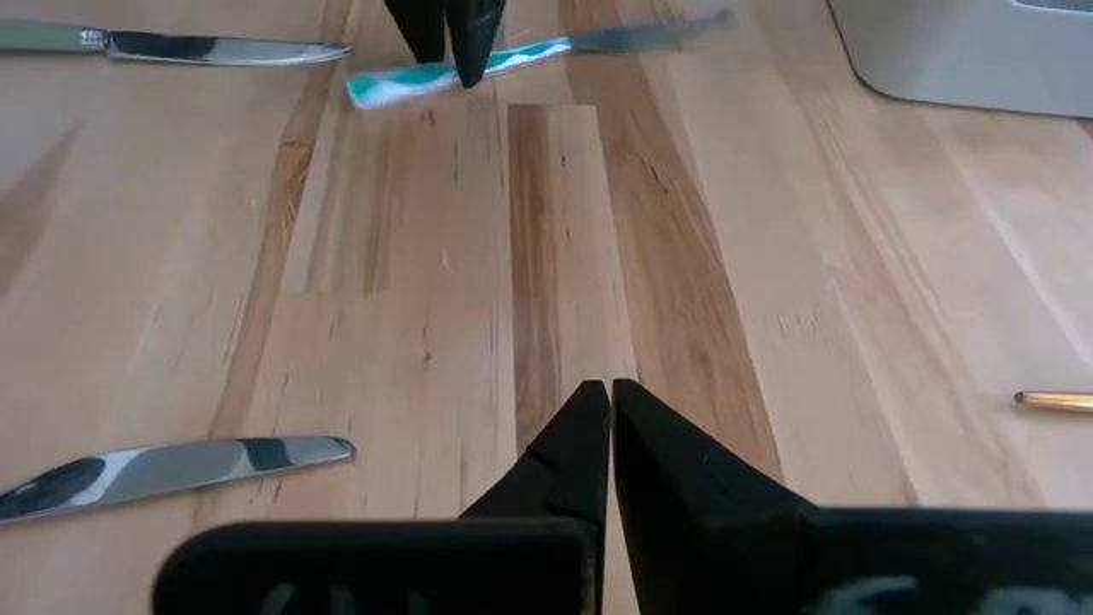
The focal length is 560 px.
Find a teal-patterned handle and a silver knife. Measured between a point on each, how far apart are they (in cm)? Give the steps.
Teal-patterned handle: pixel (381, 87), depth ≈ 27.6 cm
Silver knife: pixel (115, 477), depth ≈ 16.5 cm
Gap in the image plane ≈ 16.8 cm
Depth gap = 27.6 − 16.5 = 11.1 cm
Total distance = √(gap in the image plane² + depth gap²) = √(16.8² + 11.1²) = 20.1 cm
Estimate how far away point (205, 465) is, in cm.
16.9
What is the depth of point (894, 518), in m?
0.04
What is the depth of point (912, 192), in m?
0.26
